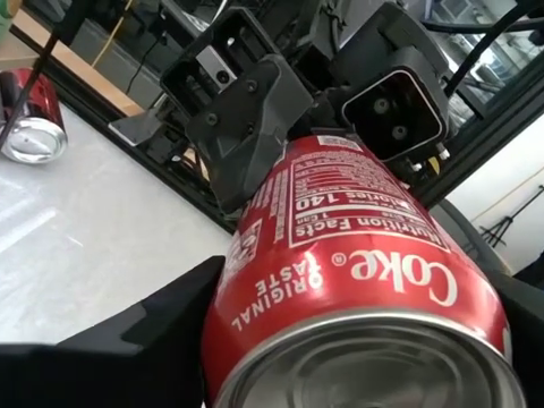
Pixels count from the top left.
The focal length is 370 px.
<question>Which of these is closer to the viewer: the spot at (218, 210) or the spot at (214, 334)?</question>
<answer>The spot at (214, 334) is the nearer one.</answer>
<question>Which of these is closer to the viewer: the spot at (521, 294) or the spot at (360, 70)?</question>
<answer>The spot at (521, 294) is the nearer one.</answer>
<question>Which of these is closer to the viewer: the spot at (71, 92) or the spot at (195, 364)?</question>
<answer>The spot at (195, 364) is the nearer one.</answer>
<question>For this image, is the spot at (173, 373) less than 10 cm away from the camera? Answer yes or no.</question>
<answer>yes</answer>
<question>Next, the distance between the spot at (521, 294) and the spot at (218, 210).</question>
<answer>Best guess: 57.4 cm.</answer>
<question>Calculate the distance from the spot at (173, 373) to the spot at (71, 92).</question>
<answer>Approximately 64.4 cm.</answer>
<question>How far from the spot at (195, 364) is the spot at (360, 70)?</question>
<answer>About 22.1 cm apart.</answer>
